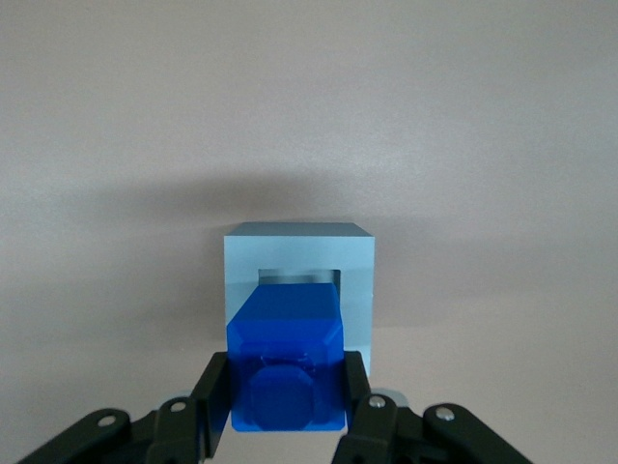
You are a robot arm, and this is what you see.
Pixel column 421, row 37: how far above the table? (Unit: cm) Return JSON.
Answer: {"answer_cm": 0.0}
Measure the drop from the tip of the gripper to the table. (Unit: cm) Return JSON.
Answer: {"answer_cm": 15.1}
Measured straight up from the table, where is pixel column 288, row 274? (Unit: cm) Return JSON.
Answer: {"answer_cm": 7.4}
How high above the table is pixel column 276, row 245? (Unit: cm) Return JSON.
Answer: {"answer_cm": 7.6}
